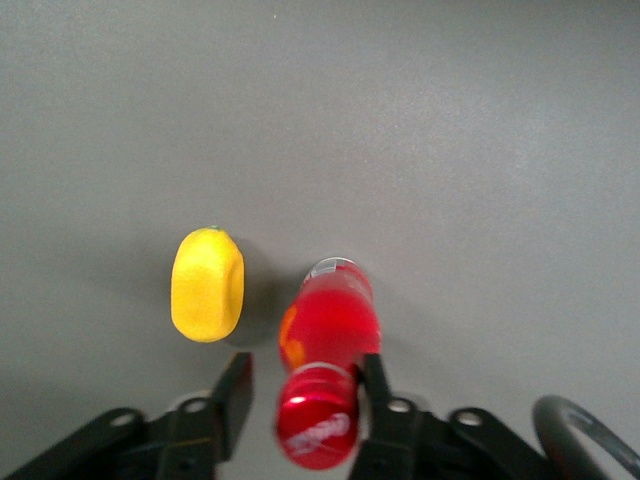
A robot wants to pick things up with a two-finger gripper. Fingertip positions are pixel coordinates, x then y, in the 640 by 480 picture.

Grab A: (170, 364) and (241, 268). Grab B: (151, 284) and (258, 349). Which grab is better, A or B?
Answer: B

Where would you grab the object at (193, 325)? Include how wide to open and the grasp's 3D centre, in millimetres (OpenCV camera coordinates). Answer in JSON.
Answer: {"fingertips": [[157, 262], [269, 316]], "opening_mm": 88, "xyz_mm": [-79, 35, 274]}

